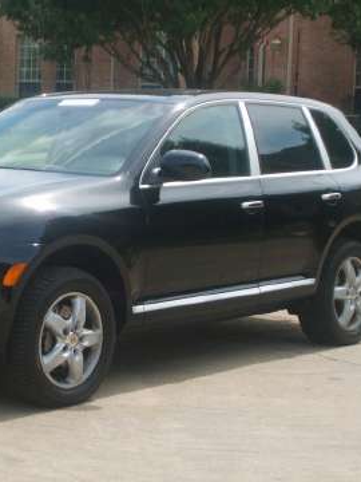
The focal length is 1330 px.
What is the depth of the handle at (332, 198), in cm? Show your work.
Endpoints: (320, 198), (341, 196)
Real size ≈ 13.8 cm
Size in pixels = √((341 − 320)² + (198 − 196)²) = 21 px
Depth = focal length × real size / size in pixels = 1330 × 13.8 / 21 = 874.0 cm
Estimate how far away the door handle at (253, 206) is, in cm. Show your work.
Endpoints: (240, 207), (264, 204)
Real size ≈ 14.6 cm
Size in pixels = √((264 − 240)² + (207 − 204)²) = 24 px
Depth = focal length × real size / size in pixels = 1330 × 14.6 / 24 = 809.1 cm
